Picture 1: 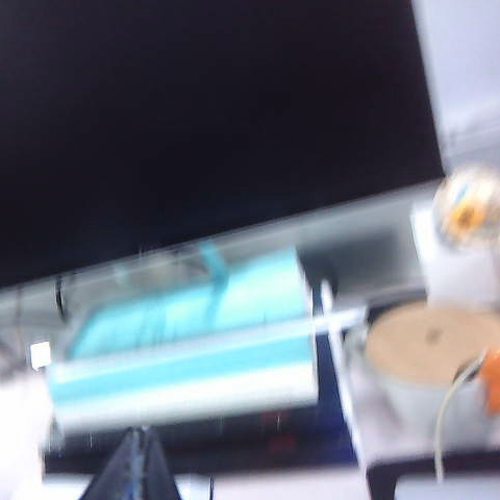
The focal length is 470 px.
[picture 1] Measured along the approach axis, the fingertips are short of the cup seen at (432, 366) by 20 cm.
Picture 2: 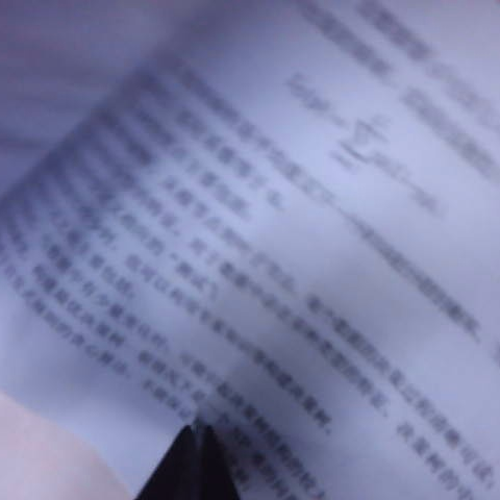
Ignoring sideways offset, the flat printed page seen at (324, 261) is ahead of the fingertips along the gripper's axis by 2 cm.
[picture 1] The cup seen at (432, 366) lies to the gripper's right.
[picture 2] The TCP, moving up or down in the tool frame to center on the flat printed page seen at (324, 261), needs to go 3 cm up.
